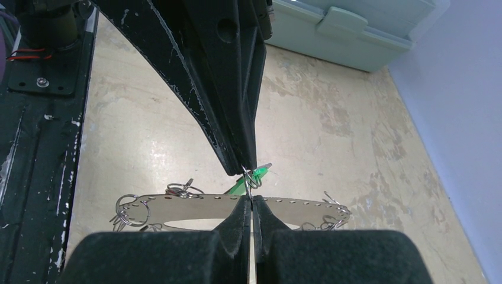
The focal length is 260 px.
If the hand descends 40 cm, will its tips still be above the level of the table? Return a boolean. false
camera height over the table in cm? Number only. 35.8
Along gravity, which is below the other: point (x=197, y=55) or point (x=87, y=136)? point (x=87, y=136)
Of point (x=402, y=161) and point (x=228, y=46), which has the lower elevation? point (x=402, y=161)
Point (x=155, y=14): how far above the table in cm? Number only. 28.7
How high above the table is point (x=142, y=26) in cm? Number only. 28.1
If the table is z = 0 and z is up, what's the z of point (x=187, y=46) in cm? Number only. 27.8
